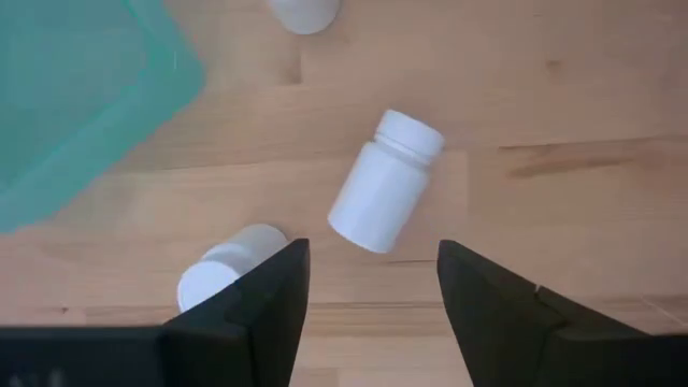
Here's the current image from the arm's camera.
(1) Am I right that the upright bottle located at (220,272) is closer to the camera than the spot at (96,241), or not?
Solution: Yes
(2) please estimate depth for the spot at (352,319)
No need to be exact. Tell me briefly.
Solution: About 228 millimeters from the camera.
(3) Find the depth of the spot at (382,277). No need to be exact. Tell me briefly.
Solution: Estimated at 220 millimeters.
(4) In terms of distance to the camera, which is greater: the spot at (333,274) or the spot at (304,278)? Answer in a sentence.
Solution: That would be the spot at (333,274).
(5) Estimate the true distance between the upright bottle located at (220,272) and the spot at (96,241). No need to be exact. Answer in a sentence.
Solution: I get 161 millimeters.
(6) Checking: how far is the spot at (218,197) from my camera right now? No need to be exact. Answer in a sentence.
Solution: It's about 238 millimeters away.
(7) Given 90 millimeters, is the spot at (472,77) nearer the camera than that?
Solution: No
